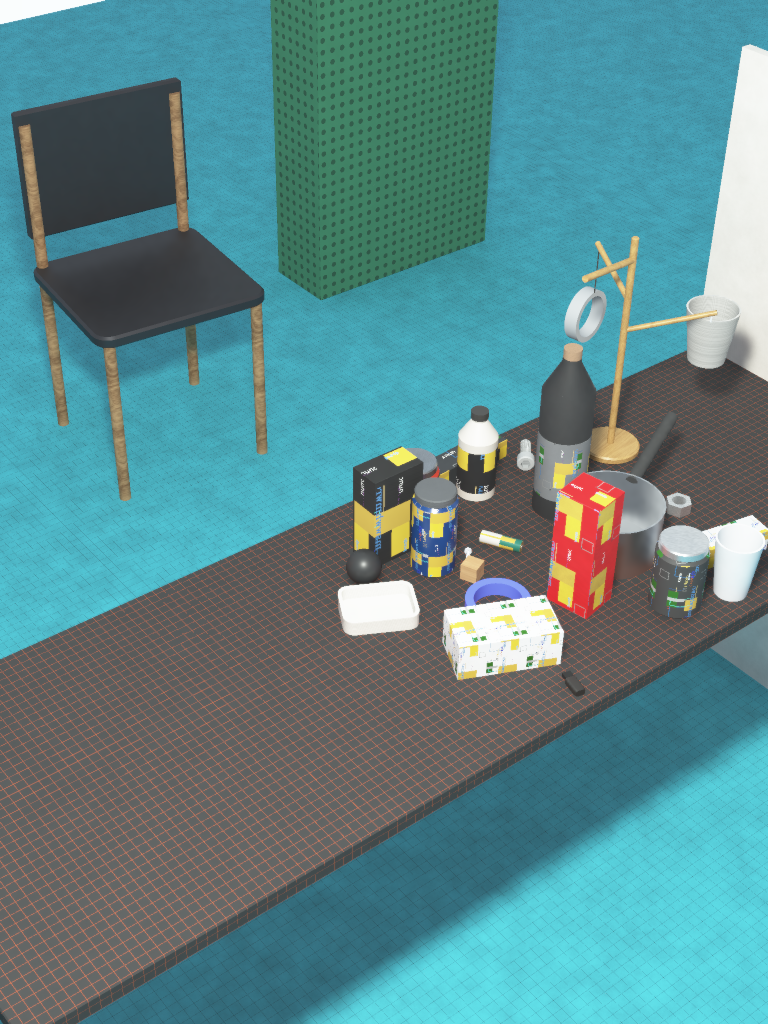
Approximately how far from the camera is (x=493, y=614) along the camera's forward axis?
7.602 ft

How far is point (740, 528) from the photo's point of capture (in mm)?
2437

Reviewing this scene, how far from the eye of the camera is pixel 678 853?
2.935 metres

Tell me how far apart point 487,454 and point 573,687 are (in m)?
0.490

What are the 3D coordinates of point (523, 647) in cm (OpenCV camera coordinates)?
(20.5, 19.9, 228.9)

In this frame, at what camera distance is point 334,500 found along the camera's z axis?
3807 mm

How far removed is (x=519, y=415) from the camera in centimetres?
411.7

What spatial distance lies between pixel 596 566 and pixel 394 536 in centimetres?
33.7

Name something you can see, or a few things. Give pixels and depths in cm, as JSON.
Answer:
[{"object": "block", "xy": [472, 569], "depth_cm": 246.1}, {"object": "jar", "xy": [679, 571], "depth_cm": 235.2}]

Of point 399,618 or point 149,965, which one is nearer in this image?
point 149,965

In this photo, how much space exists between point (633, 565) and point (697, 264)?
2539 millimetres

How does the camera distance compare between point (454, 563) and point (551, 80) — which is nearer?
point (454, 563)

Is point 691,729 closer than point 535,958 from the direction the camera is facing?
No

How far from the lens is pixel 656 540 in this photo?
97.75 inches

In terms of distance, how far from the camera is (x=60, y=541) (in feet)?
12.020

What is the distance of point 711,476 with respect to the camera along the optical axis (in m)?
2.718

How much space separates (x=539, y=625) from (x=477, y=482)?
0.400 meters

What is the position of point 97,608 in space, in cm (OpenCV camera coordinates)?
(-63.9, 21.5, 347.4)
